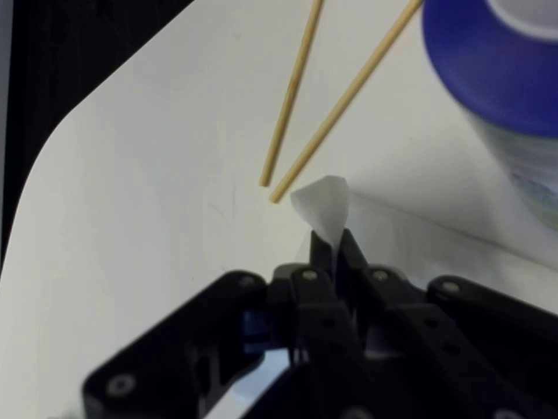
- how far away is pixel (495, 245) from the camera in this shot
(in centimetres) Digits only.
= 19.7
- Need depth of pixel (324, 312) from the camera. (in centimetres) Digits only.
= 10.3
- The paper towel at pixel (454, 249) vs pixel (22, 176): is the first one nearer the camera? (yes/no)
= yes
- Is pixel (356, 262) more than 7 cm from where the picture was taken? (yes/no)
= yes
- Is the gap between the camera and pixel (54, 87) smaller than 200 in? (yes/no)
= yes
